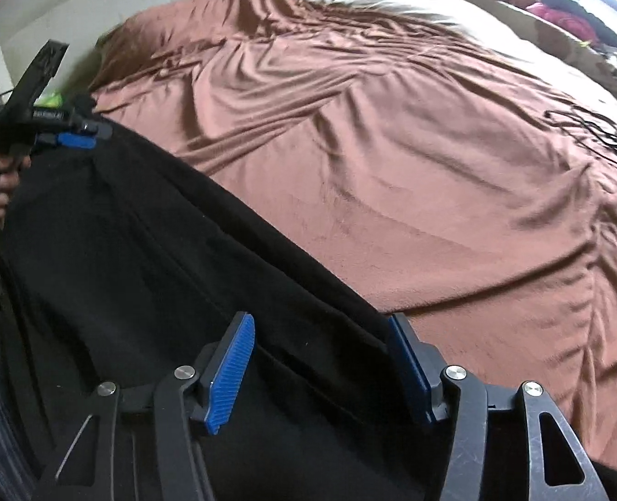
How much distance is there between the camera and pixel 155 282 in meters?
0.204

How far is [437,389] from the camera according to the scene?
0.071 metres

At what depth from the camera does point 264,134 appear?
1.063 ft

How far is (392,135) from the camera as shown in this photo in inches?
12.04

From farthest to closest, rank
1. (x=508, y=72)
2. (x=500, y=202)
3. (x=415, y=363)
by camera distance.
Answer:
(x=508, y=72) → (x=500, y=202) → (x=415, y=363)

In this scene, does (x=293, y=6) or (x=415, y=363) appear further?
(x=293, y=6)

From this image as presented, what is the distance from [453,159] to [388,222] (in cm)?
12.6

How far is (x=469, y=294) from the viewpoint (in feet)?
0.677

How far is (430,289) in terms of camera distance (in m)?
0.211

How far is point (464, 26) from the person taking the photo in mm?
588

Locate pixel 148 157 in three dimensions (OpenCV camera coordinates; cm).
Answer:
(-19.7, -11.2, 30.1)

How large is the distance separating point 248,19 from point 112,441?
37.33 inches

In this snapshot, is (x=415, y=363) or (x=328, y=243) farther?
(x=328, y=243)

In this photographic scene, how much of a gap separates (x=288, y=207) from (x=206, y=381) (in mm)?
202

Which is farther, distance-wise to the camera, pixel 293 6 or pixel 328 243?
pixel 293 6

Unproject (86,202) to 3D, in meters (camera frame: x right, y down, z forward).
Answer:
(-0.267, -0.055, 0.265)

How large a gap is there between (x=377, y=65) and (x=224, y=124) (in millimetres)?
278

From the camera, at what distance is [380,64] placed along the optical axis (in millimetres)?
412

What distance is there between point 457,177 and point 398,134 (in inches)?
3.43

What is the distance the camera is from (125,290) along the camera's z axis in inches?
7.85

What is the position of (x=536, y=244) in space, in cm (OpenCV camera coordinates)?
(22.9, -0.6, 22.4)

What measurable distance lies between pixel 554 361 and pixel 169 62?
89.0 centimetres

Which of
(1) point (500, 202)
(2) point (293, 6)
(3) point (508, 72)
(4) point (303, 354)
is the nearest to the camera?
(4) point (303, 354)
